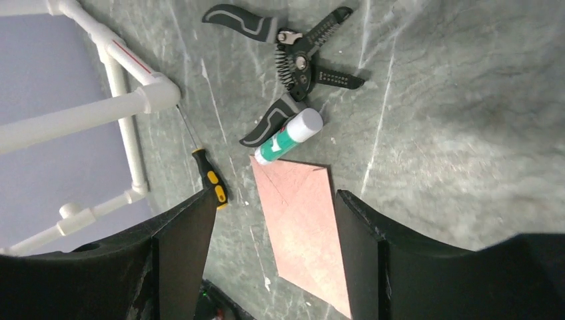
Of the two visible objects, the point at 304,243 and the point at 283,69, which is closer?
the point at 283,69

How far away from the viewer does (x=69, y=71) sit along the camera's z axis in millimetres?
651

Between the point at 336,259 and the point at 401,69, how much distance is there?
183mm

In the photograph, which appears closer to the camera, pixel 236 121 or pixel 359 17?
pixel 359 17

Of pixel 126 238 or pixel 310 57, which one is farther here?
pixel 310 57

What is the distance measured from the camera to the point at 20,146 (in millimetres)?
282

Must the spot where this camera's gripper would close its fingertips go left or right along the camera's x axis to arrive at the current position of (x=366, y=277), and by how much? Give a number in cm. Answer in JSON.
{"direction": "right", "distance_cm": 3.1}

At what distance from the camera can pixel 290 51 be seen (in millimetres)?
212

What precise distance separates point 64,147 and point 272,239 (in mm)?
597

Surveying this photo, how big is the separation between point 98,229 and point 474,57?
0.841m

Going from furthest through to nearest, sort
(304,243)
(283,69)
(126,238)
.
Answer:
(304,243), (283,69), (126,238)

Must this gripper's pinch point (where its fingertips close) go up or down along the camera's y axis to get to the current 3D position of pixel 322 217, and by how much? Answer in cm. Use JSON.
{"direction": "down", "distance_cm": 3.4}

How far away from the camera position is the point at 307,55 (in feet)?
0.654

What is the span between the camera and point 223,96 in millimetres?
310

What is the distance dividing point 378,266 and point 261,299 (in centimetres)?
42.2

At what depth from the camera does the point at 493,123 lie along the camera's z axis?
0.144m

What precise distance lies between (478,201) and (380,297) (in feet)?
0.389

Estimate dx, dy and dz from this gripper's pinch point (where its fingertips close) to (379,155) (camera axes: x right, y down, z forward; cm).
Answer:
(6.9, -2.1, 5.0)

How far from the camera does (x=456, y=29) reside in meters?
0.140

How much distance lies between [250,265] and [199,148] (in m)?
0.188

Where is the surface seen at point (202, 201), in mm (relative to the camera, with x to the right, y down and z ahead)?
(-38, 19, 128)

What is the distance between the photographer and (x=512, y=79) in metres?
0.132

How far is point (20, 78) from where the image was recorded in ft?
1.967

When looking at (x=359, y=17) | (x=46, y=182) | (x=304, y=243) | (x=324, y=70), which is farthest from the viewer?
(x=46, y=182)

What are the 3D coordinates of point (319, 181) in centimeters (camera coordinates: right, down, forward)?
(2.7, 1.9, 24.7)

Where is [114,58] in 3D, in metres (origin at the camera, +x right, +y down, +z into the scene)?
(-0.261, -0.152, 0.433)

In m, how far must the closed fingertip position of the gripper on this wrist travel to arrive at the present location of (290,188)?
0.133
